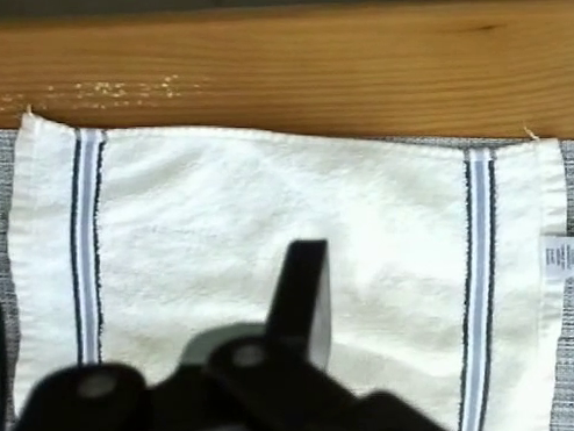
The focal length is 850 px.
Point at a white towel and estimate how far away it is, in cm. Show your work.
Pixel: (160, 214)
Endpoints: (13, 277), (560, 303)
Size in the image = sqrt((560 - 13)^2 + (303 - 277)^2) = 548 px
Physical size ≈ 32.4 cm
Distance from the camera = focal length * physical size / size in the image = 850 * 32.4 / 548 = 50.3 cm
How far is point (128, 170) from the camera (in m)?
0.491
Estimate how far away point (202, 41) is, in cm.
47.7
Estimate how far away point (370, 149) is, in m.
0.476
